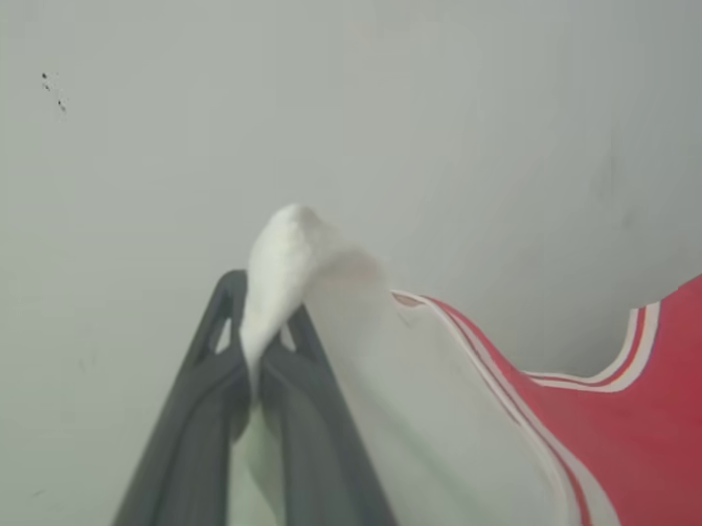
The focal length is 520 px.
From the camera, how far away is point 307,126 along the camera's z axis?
47.6 centimetres

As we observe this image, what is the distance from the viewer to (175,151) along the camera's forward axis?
0.43m

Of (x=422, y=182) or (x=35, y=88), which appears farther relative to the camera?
(x=422, y=182)

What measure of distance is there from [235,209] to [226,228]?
2.0 cm

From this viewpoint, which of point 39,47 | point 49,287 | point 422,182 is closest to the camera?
point 39,47

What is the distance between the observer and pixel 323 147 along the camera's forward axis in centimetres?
48.8

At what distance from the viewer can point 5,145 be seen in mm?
377

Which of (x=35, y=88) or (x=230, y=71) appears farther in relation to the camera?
(x=230, y=71)

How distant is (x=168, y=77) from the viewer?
1.357 feet

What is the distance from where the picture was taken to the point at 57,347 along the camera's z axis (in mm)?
448

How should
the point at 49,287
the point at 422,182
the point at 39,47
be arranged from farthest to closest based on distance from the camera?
the point at 422,182
the point at 49,287
the point at 39,47

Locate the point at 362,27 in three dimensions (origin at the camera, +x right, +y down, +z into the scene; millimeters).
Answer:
(10, -221, 477)

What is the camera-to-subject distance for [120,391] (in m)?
0.48

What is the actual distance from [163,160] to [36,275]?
158mm

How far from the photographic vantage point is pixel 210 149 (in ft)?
1.46

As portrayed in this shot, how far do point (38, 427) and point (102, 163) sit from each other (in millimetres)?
264

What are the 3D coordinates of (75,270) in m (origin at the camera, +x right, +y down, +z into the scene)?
(-0.253, 0.007, 0.439)

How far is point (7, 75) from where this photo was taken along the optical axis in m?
0.36

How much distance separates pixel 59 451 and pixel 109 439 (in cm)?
4.8

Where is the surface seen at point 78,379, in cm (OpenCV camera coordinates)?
(-26.2, 11.3, 46.2)

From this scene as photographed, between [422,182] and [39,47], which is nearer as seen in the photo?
[39,47]

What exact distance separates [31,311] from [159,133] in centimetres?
20.3

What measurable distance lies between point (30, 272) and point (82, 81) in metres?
0.18
